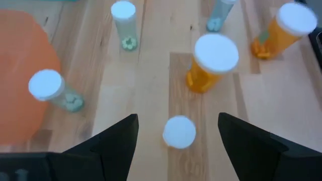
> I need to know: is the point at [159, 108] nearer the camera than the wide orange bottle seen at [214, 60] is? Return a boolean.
False
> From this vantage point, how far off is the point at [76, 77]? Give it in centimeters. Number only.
20.9
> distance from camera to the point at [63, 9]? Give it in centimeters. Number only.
24.7
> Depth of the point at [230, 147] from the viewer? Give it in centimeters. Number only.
9.0
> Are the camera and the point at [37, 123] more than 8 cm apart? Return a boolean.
True
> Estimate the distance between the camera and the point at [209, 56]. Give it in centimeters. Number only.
15.7
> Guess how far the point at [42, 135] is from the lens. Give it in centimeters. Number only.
18.1
